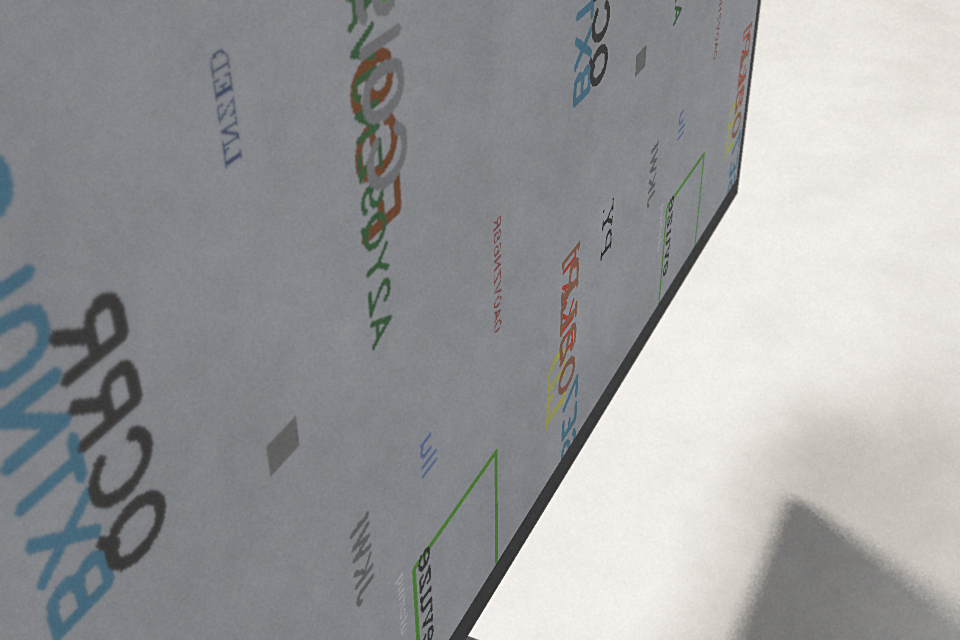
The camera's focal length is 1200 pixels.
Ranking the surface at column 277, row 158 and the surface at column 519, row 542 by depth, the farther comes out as the surface at column 519, row 542.
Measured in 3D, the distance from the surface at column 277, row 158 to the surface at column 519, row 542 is 0.187 metres.
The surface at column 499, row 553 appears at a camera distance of 0.320 metres.
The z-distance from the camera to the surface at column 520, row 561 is 0.517 metres.
